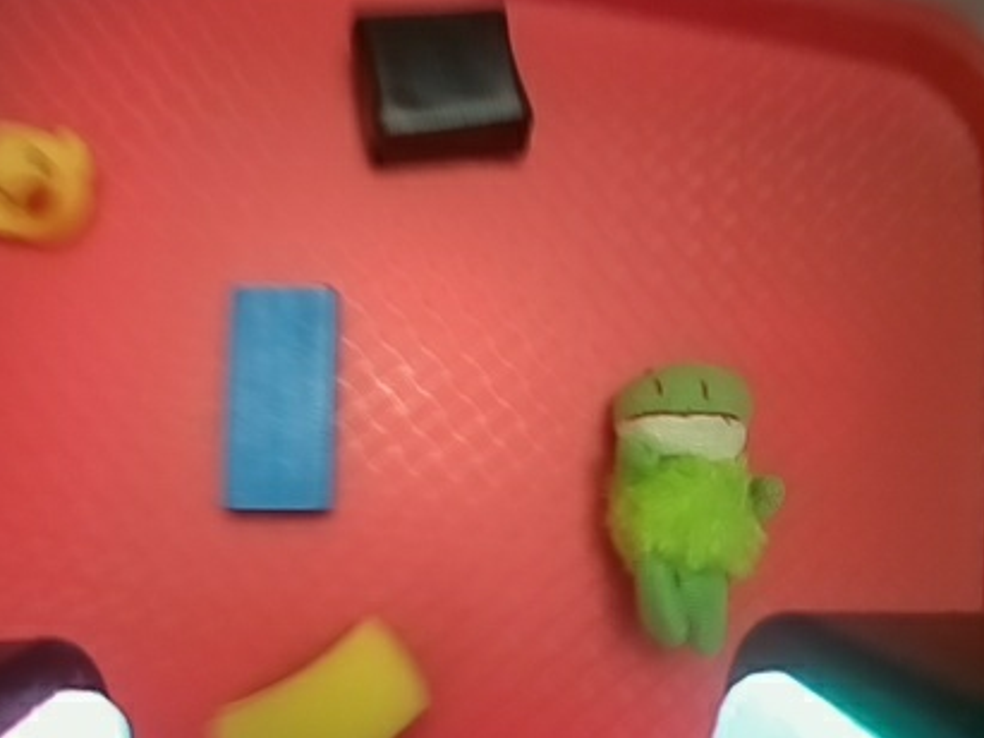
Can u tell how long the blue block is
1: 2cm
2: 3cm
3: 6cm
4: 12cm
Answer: 3
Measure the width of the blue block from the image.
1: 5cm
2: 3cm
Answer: 2
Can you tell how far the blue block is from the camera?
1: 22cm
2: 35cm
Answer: 1
